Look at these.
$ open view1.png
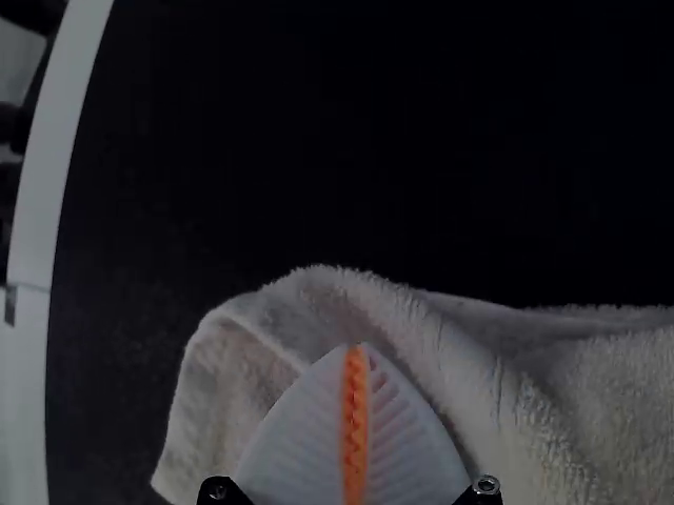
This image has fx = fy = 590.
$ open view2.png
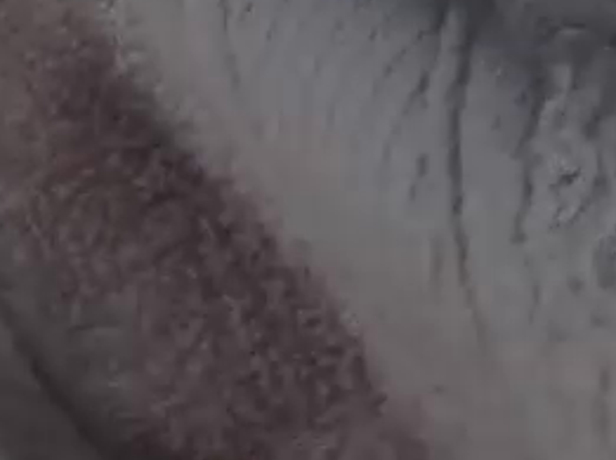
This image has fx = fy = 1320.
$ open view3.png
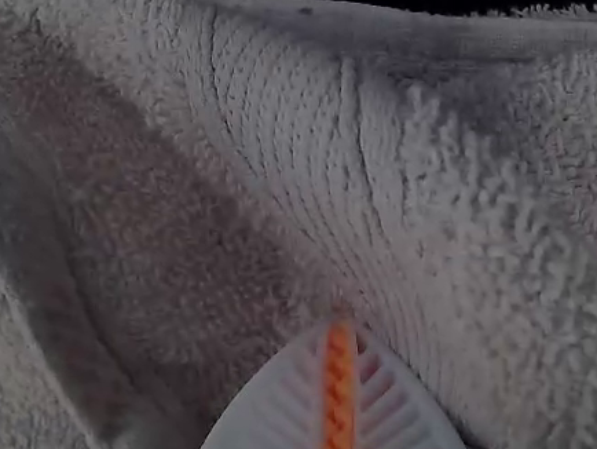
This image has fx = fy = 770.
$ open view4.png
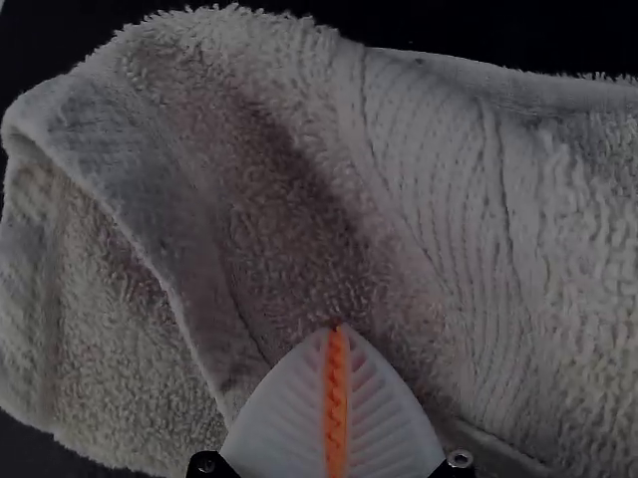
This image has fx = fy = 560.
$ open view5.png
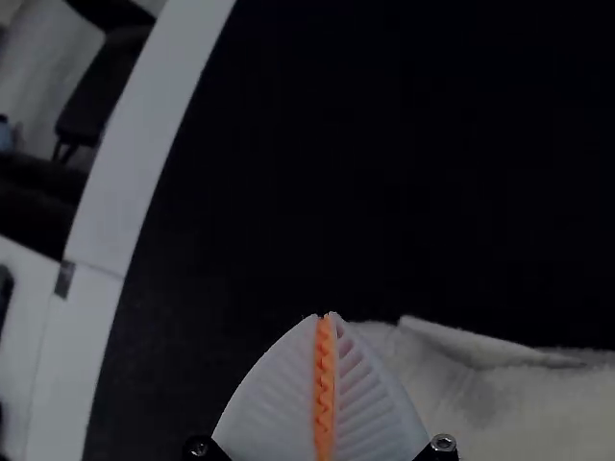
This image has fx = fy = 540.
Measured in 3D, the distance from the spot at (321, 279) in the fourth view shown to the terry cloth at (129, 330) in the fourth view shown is 5.3 cm.
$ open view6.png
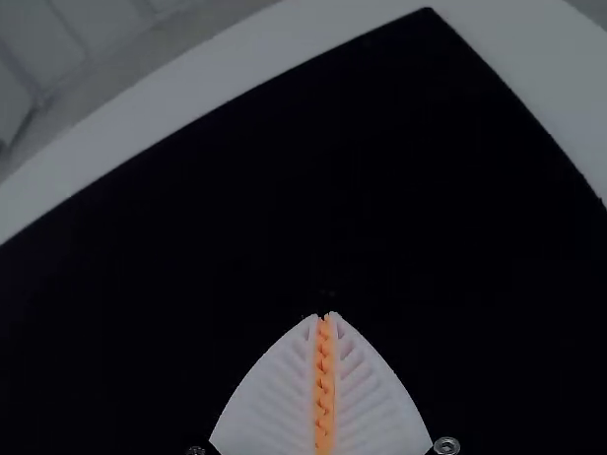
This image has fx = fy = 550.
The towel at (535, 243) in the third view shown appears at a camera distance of 9.6 cm.
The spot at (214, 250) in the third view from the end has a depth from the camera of 12.4 cm.
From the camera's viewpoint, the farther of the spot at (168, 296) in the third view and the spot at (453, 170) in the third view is the spot at (168, 296) in the third view.
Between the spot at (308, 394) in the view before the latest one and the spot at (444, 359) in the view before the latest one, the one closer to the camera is the spot at (308, 394) in the view before the latest one.
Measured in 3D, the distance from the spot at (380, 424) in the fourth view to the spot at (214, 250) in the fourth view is 5.4 cm.
